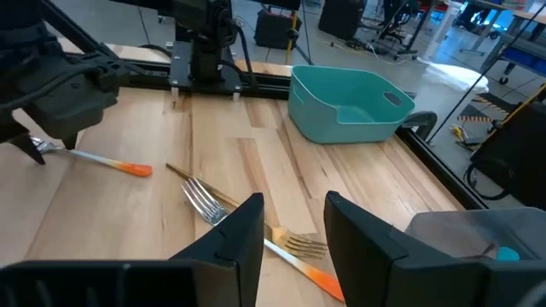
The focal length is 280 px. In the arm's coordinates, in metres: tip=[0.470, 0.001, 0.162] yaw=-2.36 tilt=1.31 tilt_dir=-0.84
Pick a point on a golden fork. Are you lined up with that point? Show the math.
Golden fork: at (304, 247)
Spot straight below the gripper: below the image
Gap right in the image ≈ 0.060 m
Gap up in the image ≈ 0.104 m
Image right, in the arm's axes = (cos(yaw), sin(yaw)) = (cos(-2.36), sin(-2.36)) = (-0.710, -0.704)
Image up, in the arm's axes = (-sin(yaw), cos(yaw)) = (0.704, -0.710)
Move = gap right × image right + gap up × image up = 0.060 × (-0.710, -0.704) + 0.104 × (0.704, -0.710) = (0.031, -0.116) m
Target = tip + move = (0.470, 0.001) + (0.031, -0.116) = (0.501, -0.115) m
Length of the move = √(0.031² + (-0.116)²) = 0.120 m
Lined up (within 0.02 m)? 0.120 ≥ 0.02, so no
